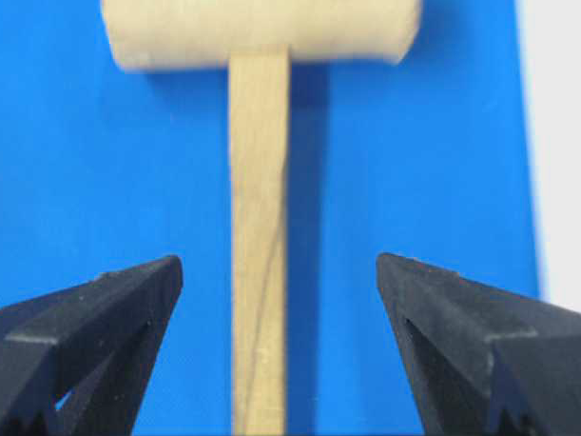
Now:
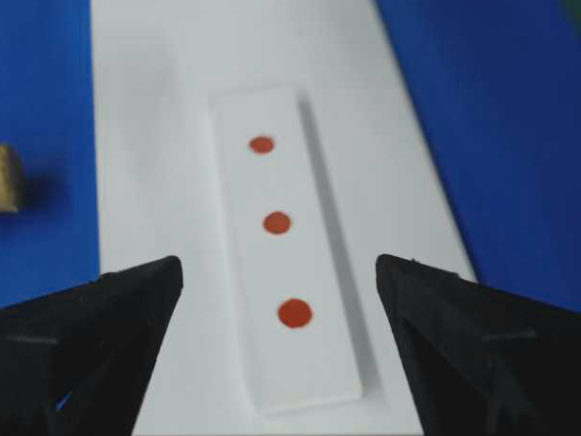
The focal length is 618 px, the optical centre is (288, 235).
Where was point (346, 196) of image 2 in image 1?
out of view
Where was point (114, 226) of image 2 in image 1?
[542, 84]
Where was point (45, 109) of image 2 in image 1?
out of view
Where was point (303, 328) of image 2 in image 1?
out of view
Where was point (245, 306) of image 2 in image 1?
out of view
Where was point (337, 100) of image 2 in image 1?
out of view
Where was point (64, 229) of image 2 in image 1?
[453, 80]
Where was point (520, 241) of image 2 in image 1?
out of view
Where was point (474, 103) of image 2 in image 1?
out of view
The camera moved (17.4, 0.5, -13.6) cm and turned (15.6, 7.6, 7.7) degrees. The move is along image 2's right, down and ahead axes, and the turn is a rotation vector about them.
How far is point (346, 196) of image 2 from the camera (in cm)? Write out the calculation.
Same point in image 1: out of view, so can't triangulate
Depth ≈ 40.3 cm
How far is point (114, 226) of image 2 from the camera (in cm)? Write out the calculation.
Same point in image 1: (542, 84)
Lens distortion: small
Corrected for the turn = (542, 84) rotated by (-15.6, -7.6, -7.7) degrees = (434, 233)
Shift in x = 434 − 114 = 320 px
Pixels from centre = 434 − 288 = 146 px
Depth = (focal length × move right − pixels from centre × move ahead) / shift = (618 × 17.4 − 146 × (-13.6)) / 320 = (10753.2 − (-1985.6)) / 320 = 12738.8 / 320 = 39.8 cm
